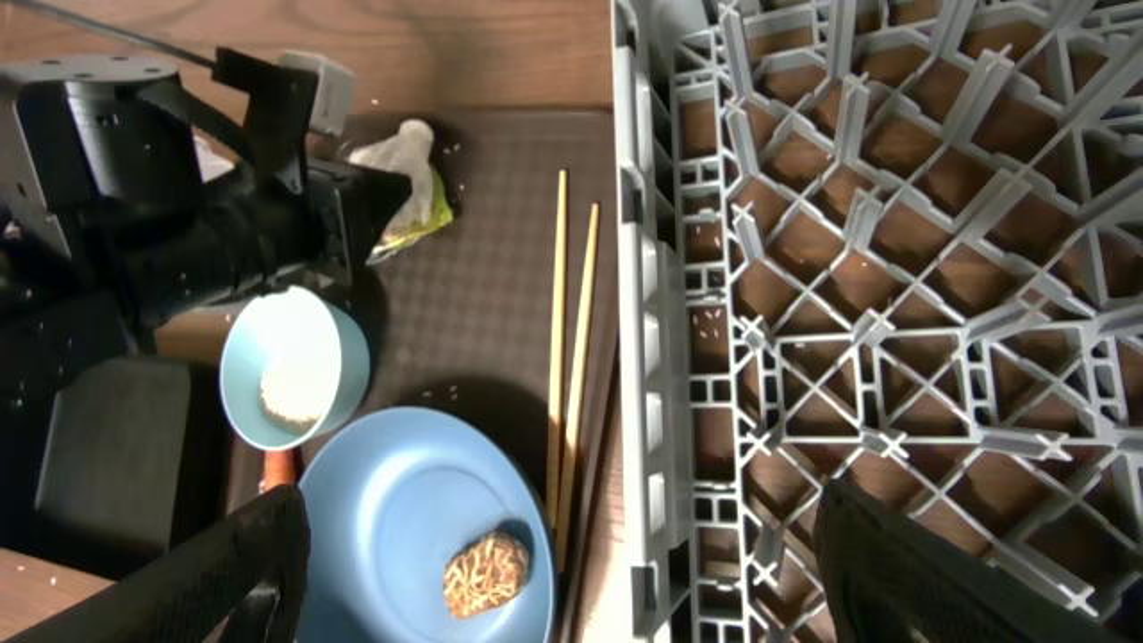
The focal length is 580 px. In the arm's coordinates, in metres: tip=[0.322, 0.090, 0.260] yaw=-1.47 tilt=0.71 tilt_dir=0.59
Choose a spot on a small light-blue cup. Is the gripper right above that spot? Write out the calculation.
Small light-blue cup: at (288, 322)
Where the gripper would land: (738, 457)
Offset right in the image: about -0.328 m
Offset up in the image: about 0.095 m
Image right, in the arm's axes = (cos(yaw), sin(yaw)) = (cos(-1.47), sin(-1.47)) = (0.101, -0.995)
Image up, in the arm's axes = (-sin(yaw), cos(yaw)) = (0.995, 0.101)
Move = offset right * image right + offset up * image up = -0.328 * (0.101, -0.995) + 0.095 * (0.995, 0.101) = (0.061, 0.336) m
New position = tip + move = (0.322, 0.090) + (0.061, 0.336) = (0.383, 0.426) m
Distance to move = sqrt(0.061^2 + 0.336^2) = 0.341 m
Lined up (within 0.02 m)? 0.341 >= 0.02, so no
